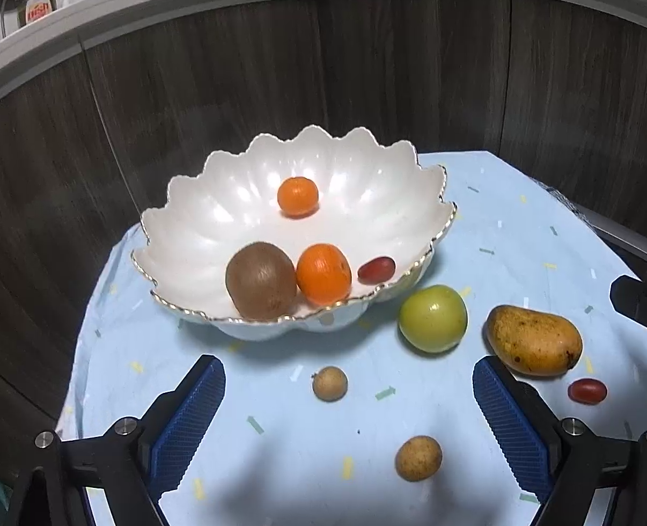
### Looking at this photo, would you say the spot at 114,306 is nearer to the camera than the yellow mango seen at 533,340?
No

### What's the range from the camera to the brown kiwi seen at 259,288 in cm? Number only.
21.7

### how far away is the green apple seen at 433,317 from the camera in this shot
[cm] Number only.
20.0

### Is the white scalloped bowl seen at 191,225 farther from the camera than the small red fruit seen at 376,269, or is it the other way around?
white scalloped bowl

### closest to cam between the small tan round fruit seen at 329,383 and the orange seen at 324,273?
small tan round fruit

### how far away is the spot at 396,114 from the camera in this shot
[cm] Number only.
55.4

